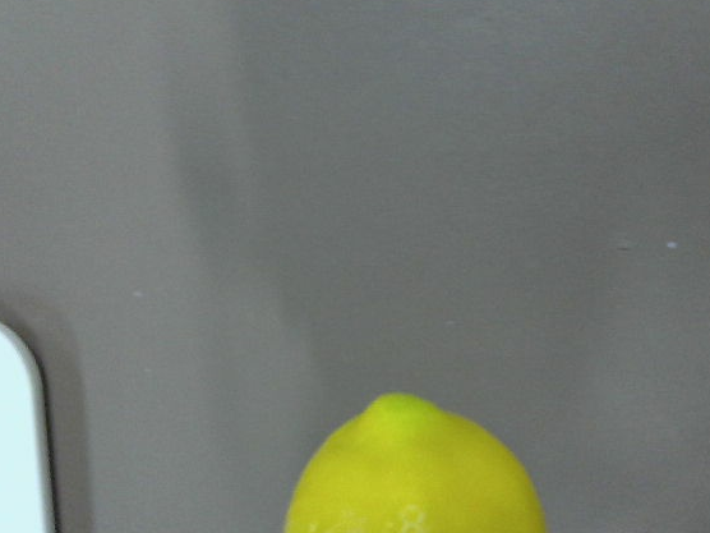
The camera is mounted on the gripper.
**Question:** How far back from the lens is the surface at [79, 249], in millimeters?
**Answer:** About 276 mm

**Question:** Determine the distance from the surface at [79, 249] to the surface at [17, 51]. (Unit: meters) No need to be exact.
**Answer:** About 0.09 m

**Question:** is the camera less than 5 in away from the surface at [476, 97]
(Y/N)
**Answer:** N

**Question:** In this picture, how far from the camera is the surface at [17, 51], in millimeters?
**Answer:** About 269 mm

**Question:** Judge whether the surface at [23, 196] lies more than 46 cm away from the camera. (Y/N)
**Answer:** N

